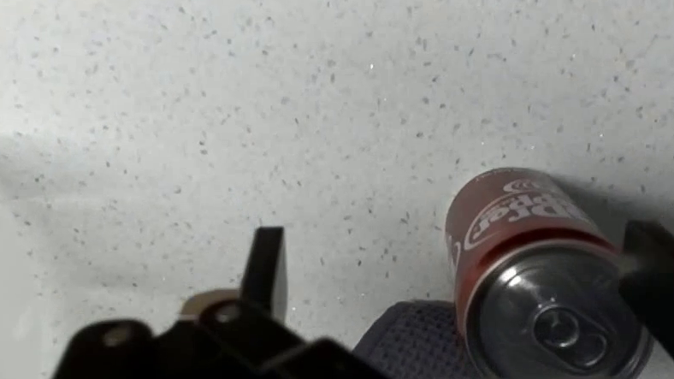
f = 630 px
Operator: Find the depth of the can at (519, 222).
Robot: 222 mm
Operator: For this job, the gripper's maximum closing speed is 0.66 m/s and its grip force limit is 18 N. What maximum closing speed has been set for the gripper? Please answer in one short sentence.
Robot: The maximum closing speed is 0.66 m/s.
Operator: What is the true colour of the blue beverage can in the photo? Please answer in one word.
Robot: Red
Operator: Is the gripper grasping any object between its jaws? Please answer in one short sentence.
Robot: No, the jaws are open and are not closed around anything.
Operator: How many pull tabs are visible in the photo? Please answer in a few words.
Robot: Only one.
